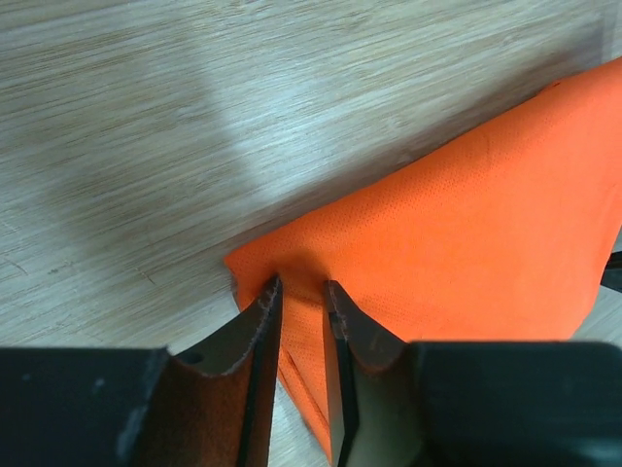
Question: Depth-wise, which is further back, pixel [603, 271] or pixel [249, 32]? Tell me briefly.
Answer: Out of pixel [603, 271] and pixel [249, 32], the one further from the camera is pixel [603, 271].

Question: Estimate how far from the lens pixel [216, 274] is. Round it. Tell me briefly.
Answer: Pixel [216, 274] appears at a camera distance of 14 centimetres.

Question: Pixel [59, 116] is how far from the camera? Round it. Tell me briefly.
Answer: Pixel [59, 116] is at a depth of 10 centimetres.

Question: What distance is pixel [97, 216] from the camera at? Round it. Tell me briefly.
Answer: Measured from the camera, pixel [97, 216] is 12 centimetres away.

